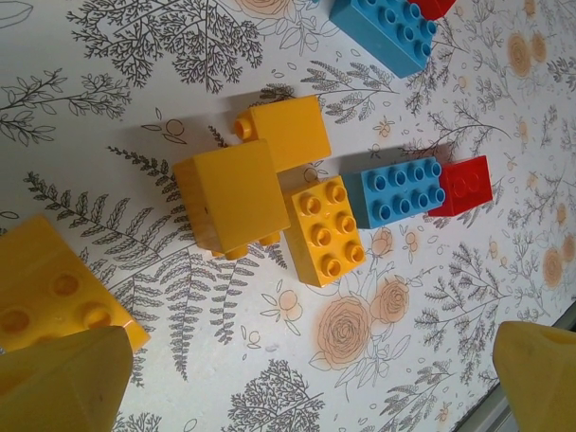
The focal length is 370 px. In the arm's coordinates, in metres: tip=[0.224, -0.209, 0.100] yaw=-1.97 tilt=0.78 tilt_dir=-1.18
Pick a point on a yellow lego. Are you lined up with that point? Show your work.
Yellow lego: at (291, 124)
Spot straight below the gripper: (202, 294)
Offset right in the picture ≈ 0.036 m
Offset up in the picture ≈ 0.077 m
Picture right, in the arm's axes = (cos(yaw), sin(yaw)) = (cos(-1.97), sin(-1.97)) = (-0.389, -0.921)
Picture up, in the arm's axes = (-sin(yaw), cos(yaw)) = (0.921, -0.389)
Move = offset right · picture right + offset up · picture up = 0.036 · (-0.389, -0.921) + 0.077 · (0.921, -0.389) = (0.057, -0.063) m
Target = tip + move = (0.224, -0.209) + (0.057, -0.063) = (0.281, -0.272) m
Length of the move = √(0.057² + (-0.063)²) = 0.085 m
Lined up (within 0.02 m)? 0.085 ≥ 0.02, so no
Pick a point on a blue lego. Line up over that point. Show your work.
Blue lego: at (371, 10)
Spot straight below the gripper: (202, 294)
Offset right in the picture ≈ 0.087 m
Offset up in the picture ≈ 0.149 m
Picture right, in the arm's axes = (cos(yaw), sin(yaw)) = (cos(-1.97), sin(-1.97)) = (-0.389, -0.921)
Picture up, in the arm's axes = (-sin(yaw), cos(yaw)) = (0.921, -0.389)
Move = offset right · picture right + offset up · picture up = 0.087 · (-0.389, -0.921) + 0.149 · (0.921, -0.389) = (0.103, -0.138) m
Target = tip + move = (0.224, -0.209) + (0.103, -0.138) = (0.327, -0.347) m
Length of the move = √(0.103² + (-0.138)²) = 0.172 m
Lined up before the move (within 0.02 m)? 0.172 ≥ 0.02, so no
